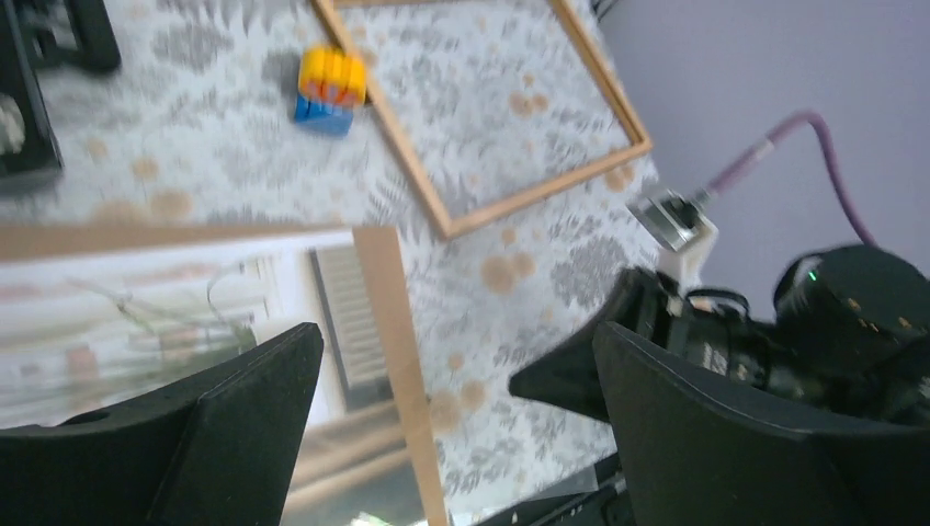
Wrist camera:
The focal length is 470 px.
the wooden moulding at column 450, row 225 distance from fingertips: 37.7 centimetres
